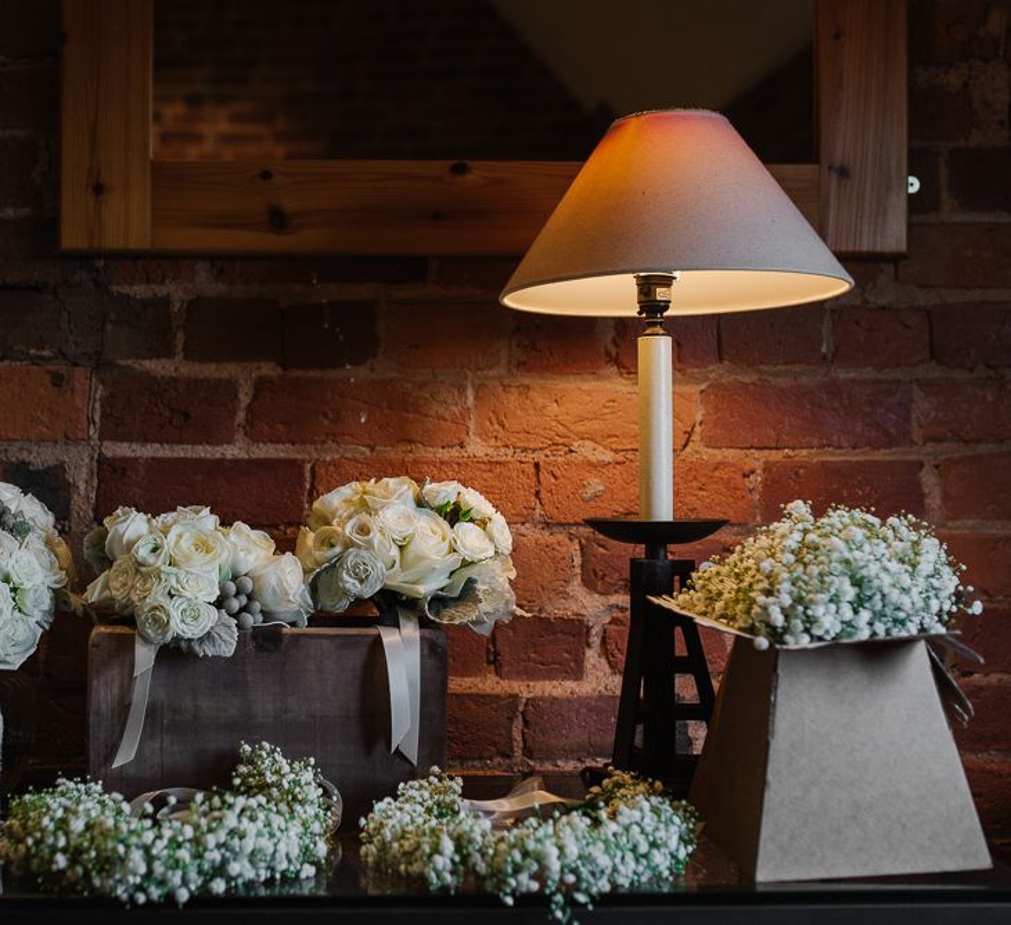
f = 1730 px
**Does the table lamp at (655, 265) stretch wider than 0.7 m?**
No

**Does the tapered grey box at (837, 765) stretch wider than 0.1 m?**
Yes

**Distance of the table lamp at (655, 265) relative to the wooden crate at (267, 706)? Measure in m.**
Roughly 0.495 m

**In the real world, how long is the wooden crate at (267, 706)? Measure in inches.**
Roughly 11.9 in

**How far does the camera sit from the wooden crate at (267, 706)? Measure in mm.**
Roughly 1465 mm

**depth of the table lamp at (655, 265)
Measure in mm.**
Roughly 1430 mm

